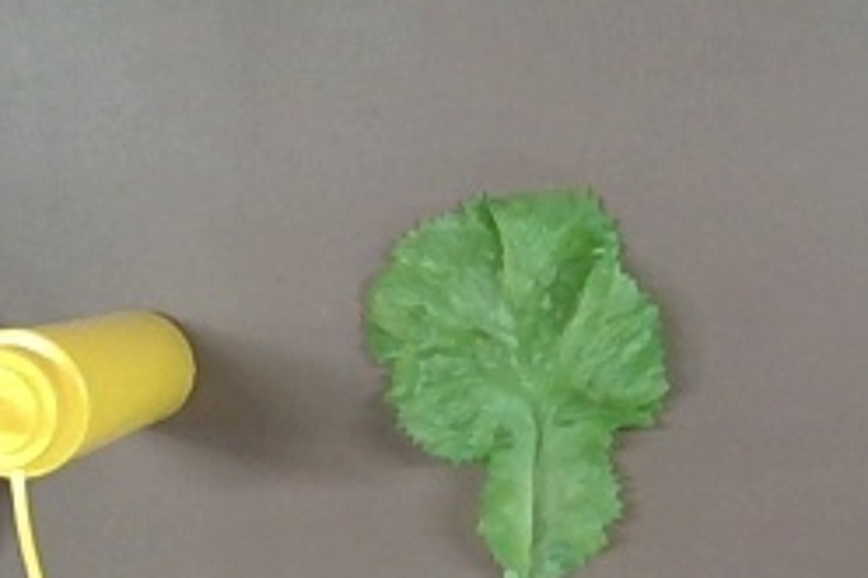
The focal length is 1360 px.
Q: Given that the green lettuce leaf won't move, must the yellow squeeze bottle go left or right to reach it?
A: Right.
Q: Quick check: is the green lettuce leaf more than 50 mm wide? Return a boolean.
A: True
